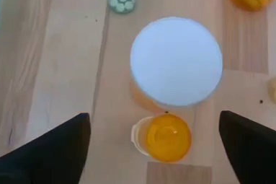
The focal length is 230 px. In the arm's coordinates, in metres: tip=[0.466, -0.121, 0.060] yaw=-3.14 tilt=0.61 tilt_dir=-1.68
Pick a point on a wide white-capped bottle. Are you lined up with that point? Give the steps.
Wide white-capped bottle: pixel (176, 63)
Where the gripper would land if lowered vertically: (153, 122)
Offset right in the image: about 0.010 m
Offset up in the image: about 0.027 m
Image right, in the arm's axes = (cos(yaw), sin(yaw)) = (cos(-3.14), sin(-3.14)) = (-1.000, -0.002)
Image up, in the arm's axes = (-sin(yaw), cos(yaw)) = (0.002, -1.000)
Move = offset right * image right + offset up * image up = 0.010 * (-1.000, -0.002) + 0.027 * (0.002, -1.000) = (-0.010, -0.027) m
New position = tip + move = (0.466, -0.121) + (-0.010, -0.027) = (0.456, -0.148) m
Length of the move = sqrt((-0.010)^2 + (-0.027)^2) = 0.029 m
Lined up (within 0.02 m)? 0.029 >= 0.02, so no
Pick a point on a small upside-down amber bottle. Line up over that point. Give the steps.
Small upside-down amber bottle: pixel (165, 138)
Where the gripper would land if lowered vertically: (153, 122)
Offset right in the image: about 0.005 m
Offset up in the image: about -0.007 m
Image right, in the arm's axes = (cos(yaw), sin(yaw)) = (cos(-3.14), sin(-3.14)) = (-1.000, -0.002)
Image up, in the arm's axes = (-sin(yaw), cos(yaw)) = (0.002, -1.000)
Move = offset right * image right + offset up * image up = 0.005 * (-1.000, -0.002) + (-0.007) * (0.002, -1.000) = (-0.005, 0.007) m
New position = tip + move = (0.466, -0.121) + (-0.005, 0.007) = (0.461, -0.114) m
Length of the move = sqrt((-0.005)^2 + 0.007^2) = 0.009 m
Lined up before the move (within 0.02 m)? 0.009 < 0.02, so yes
